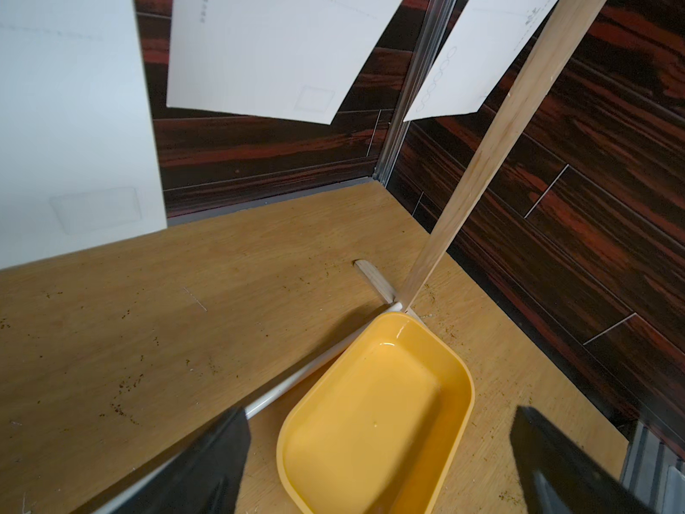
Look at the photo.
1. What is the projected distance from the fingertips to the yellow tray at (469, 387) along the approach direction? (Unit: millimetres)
about 213 mm
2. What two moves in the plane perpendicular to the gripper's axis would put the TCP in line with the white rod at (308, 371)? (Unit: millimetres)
left: 88 mm; down: 209 mm
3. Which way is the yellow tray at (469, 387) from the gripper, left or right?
right
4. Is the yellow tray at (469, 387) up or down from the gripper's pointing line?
down
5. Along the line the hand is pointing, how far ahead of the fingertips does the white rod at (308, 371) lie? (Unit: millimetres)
about 218 mm
